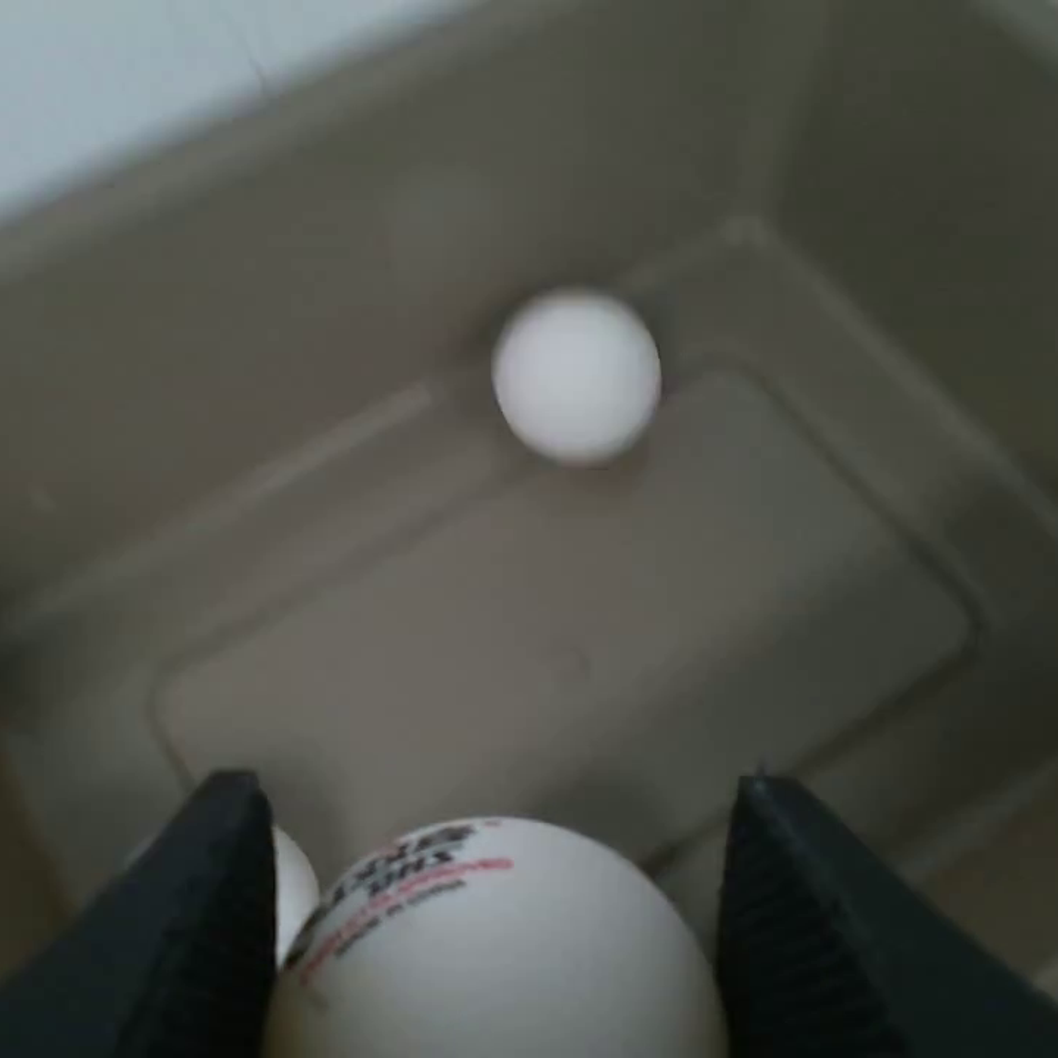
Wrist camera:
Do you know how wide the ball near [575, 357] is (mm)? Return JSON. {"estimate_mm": 40}
